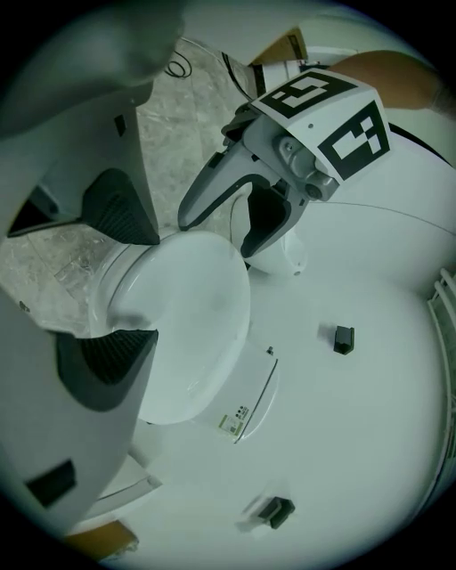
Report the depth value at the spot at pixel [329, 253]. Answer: around 137.1 cm
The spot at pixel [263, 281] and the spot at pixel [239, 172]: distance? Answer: around 125.0 cm
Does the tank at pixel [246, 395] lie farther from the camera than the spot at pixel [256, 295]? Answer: no
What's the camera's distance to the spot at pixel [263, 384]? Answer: around 44.5 cm
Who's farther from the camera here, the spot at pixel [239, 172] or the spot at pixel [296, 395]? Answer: the spot at pixel [296, 395]
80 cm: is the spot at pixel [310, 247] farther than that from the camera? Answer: yes
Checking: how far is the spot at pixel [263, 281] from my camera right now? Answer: around 128.8 cm
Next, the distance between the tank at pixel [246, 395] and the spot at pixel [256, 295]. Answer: around 85.0 cm
